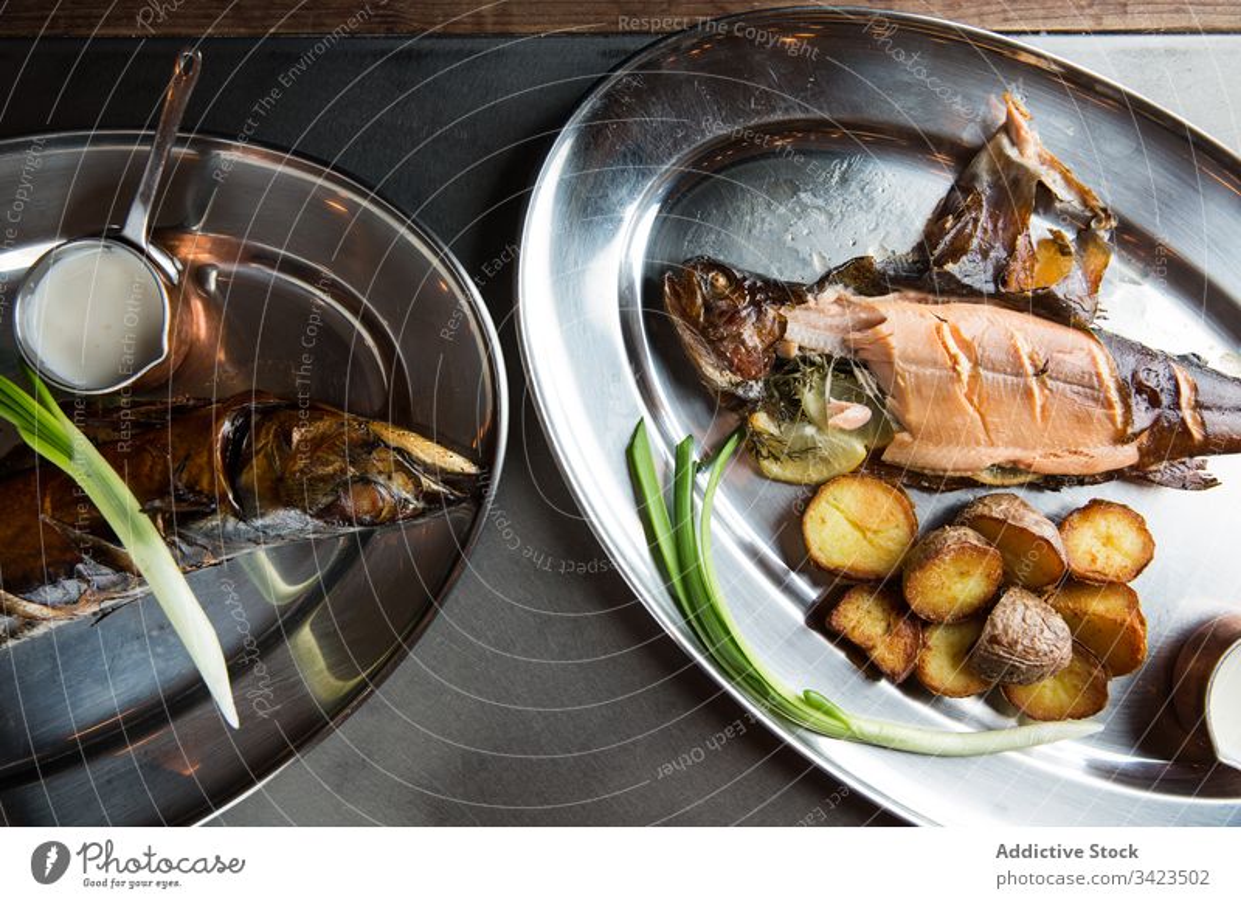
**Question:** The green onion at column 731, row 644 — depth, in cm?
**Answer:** 42.1 centimetres.

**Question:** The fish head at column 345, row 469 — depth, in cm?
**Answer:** 37.0 centimetres.

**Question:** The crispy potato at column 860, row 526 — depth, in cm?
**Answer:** 42.9 centimetres.

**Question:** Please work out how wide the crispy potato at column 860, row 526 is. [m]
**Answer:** 0.039 metres.

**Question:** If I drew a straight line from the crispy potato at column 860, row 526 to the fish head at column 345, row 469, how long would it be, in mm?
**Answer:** 186 millimetres.

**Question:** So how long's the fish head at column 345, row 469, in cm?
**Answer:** 7.5 centimetres.

